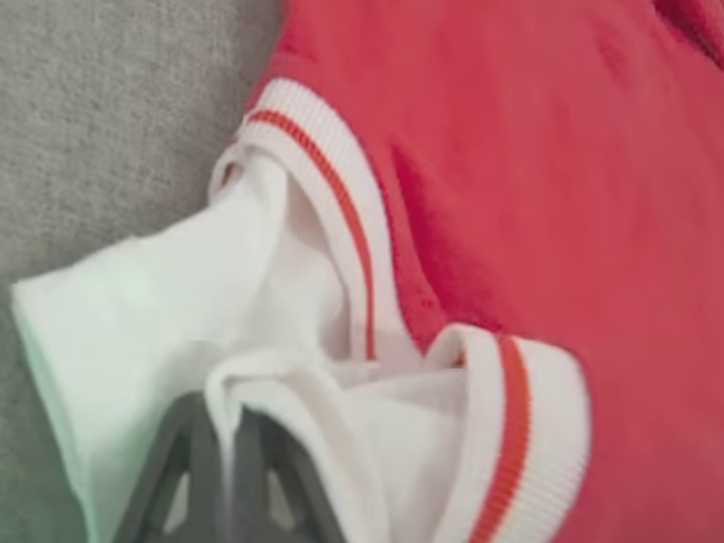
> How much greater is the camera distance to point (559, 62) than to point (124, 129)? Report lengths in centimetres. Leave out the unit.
10.2
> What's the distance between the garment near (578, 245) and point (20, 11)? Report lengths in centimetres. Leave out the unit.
13.2
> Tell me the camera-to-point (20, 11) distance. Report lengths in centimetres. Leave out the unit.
12.2
